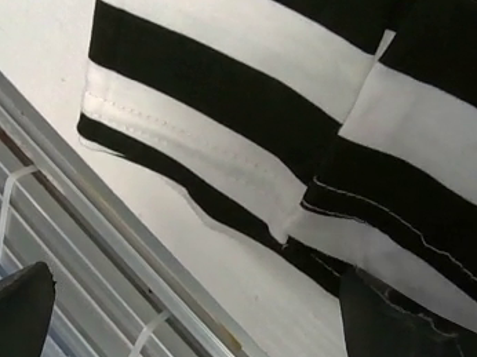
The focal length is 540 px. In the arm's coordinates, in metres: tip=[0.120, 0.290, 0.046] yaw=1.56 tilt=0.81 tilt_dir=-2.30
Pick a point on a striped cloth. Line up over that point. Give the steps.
Striped cloth: pixel (443, 130)
Spot straight below the gripper: (259, 244)
Error right in the image ≈ 0.051 m
Error up in the image ≈ 0.045 m
Image right, in the arm's axes = (cos(yaw), sin(yaw)) = (cos(1.56), sin(1.56)) = (0.011, 1.000)
Image up, in the arm's axes = (-sin(yaw), cos(yaw)) = (-1.000, 0.011)
Move = error right × image right + error up × image up = 0.051 × (0.011, 1.000) + 0.045 × (-1.000, 0.011) = (-0.044, 0.051) m
Target = tip + move = (0.120, 0.290) + (-0.044, 0.051) = (0.076, 0.341) m
Length of the move = √((-0.044)² + 0.051²) = 0.067 m
Lined up already (within 0.02 m)? 0.067 ≥ 0.02, so no
